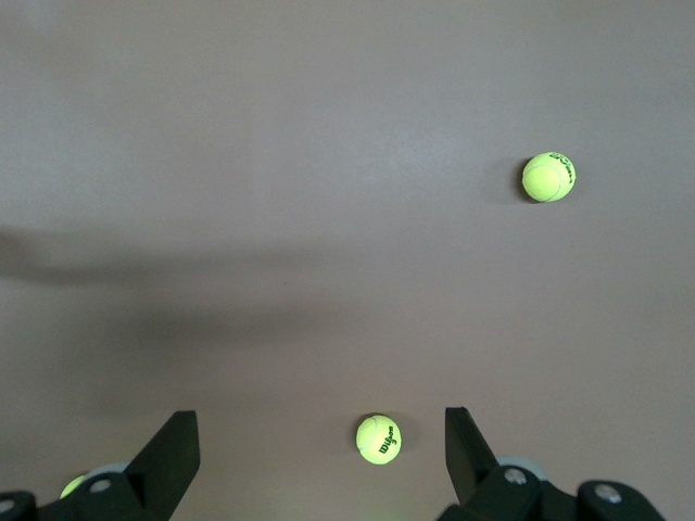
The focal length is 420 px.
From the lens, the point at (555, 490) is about 105 mm away.
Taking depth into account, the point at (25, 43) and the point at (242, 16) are 299 mm apart.
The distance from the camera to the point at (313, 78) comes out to 578 mm.
